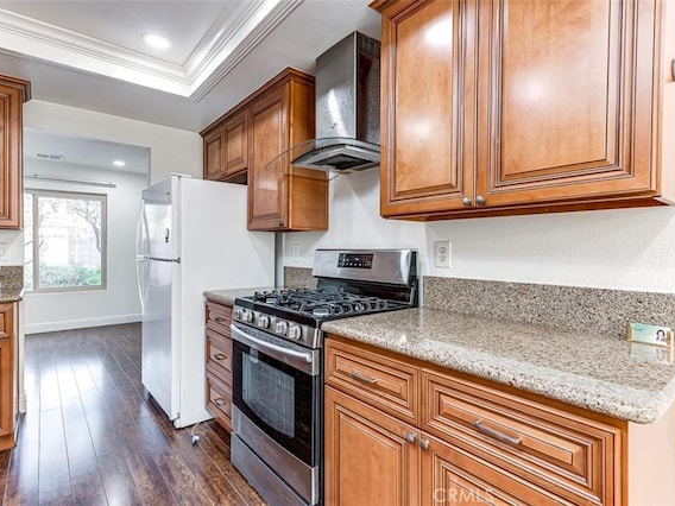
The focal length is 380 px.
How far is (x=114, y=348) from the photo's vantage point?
170 inches

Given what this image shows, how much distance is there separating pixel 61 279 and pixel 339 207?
15.7ft

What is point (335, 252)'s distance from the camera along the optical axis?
7.67 feet

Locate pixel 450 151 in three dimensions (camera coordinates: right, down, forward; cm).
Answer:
(42, -38, 142)

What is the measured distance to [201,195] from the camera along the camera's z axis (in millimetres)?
2487

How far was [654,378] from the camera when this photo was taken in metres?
0.88

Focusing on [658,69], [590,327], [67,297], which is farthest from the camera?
[67,297]

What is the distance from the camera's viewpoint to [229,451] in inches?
86.4

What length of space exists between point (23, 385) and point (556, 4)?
3791 millimetres

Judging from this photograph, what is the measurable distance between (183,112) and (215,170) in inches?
20.7

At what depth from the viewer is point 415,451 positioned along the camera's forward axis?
1.17 meters

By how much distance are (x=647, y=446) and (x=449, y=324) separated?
2.22 ft

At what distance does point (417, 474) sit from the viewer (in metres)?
1.16

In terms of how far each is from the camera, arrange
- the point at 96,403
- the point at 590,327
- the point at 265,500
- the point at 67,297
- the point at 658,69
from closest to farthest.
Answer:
the point at 658,69, the point at 590,327, the point at 265,500, the point at 96,403, the point at 67,297

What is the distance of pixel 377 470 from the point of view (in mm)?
1289

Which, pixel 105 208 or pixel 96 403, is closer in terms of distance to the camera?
pixel 96 403

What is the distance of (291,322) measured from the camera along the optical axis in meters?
1.62

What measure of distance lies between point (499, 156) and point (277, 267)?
2093 millimetres

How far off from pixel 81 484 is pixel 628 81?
2.74 metres

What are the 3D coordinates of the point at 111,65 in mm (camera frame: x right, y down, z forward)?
(-1491, -1231, 2441)

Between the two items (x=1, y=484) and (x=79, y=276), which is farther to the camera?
(x=79, y=276)

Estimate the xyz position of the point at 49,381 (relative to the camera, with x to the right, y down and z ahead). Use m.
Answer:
(-2.53, 1.13, 3.23)

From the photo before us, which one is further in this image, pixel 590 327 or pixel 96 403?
pixel 96 403
